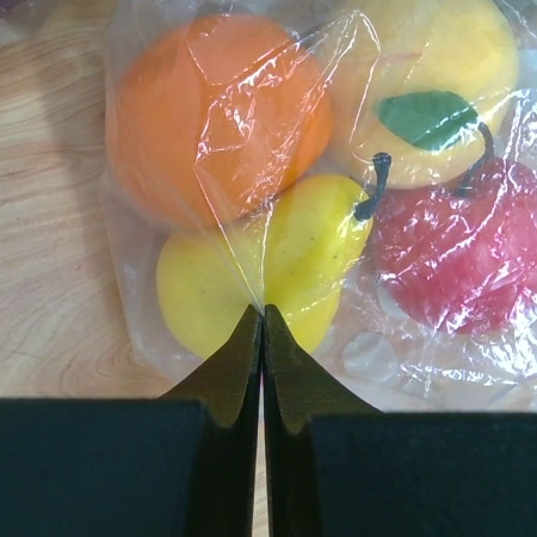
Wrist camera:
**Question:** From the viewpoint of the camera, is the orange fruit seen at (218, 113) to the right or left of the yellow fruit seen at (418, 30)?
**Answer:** Left

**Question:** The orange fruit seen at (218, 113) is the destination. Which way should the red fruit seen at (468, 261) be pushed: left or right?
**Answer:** Left

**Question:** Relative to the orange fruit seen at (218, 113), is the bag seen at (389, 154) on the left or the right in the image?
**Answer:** Right

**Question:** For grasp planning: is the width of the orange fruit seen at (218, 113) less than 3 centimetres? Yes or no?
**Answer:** No

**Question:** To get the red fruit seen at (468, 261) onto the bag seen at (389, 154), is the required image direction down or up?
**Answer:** Up

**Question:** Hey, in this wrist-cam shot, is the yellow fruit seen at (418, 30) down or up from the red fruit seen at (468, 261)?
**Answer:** Up

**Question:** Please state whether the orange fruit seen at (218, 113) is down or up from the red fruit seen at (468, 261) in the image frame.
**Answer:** Up

